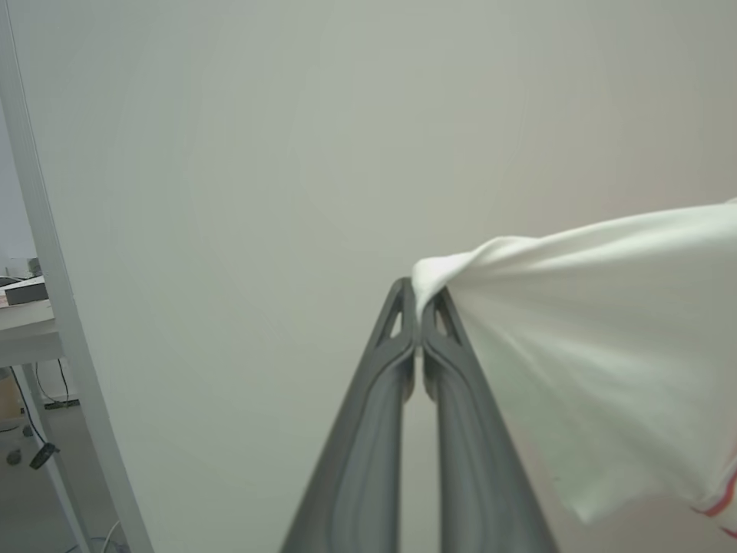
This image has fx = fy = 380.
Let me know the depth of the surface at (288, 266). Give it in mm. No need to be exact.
364

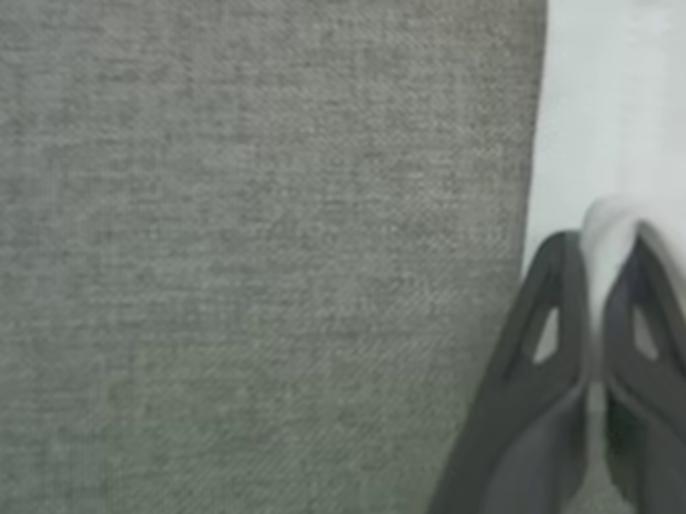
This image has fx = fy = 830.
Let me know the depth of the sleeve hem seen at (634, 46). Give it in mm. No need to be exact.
112

